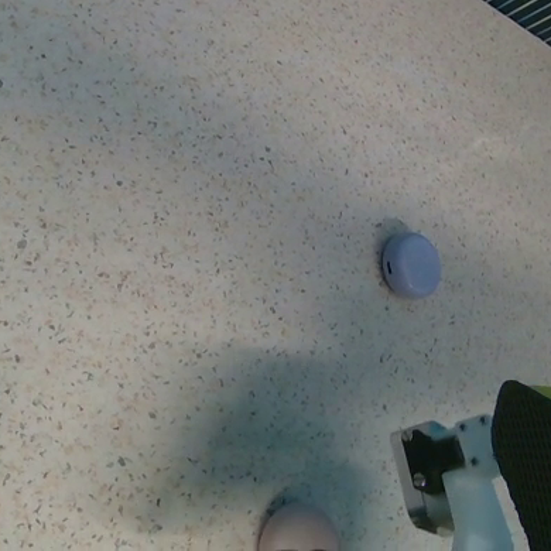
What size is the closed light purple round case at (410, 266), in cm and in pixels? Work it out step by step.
Actual size ≈ 4.7 cm
Edges: (410, 232), (410, 297)
Size in the image = 297 − 232 = 65 px
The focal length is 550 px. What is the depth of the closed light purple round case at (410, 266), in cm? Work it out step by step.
Depth = focal length × actual size ÷ size in the image = 550 × 4.7 ÷ 65 = 39.8 cm
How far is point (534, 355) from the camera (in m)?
0.48
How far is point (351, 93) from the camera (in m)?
0.43
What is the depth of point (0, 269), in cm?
26.2
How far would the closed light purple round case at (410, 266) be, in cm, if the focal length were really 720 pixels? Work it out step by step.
Depth = focal length × actual size ÷ size in the image = 720 × 4.7 ÷ 65 = 52.1 cm
